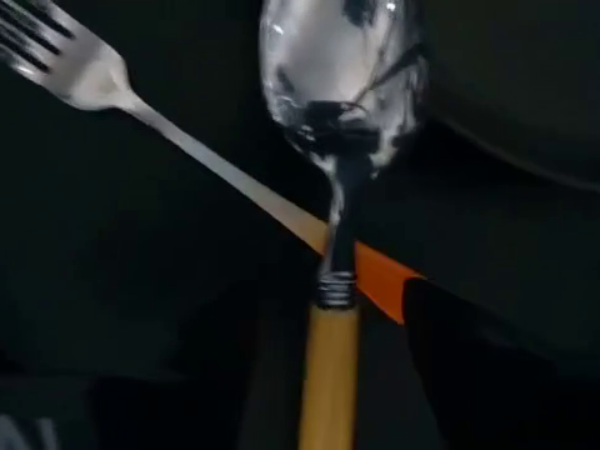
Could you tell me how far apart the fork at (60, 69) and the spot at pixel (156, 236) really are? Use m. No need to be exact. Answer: It comes to 0.06 m.
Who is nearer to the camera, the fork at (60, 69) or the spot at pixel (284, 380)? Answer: The fork at (60, 69) is in front.
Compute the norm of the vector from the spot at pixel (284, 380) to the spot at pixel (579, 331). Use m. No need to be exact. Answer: Roughly 0.12 m.
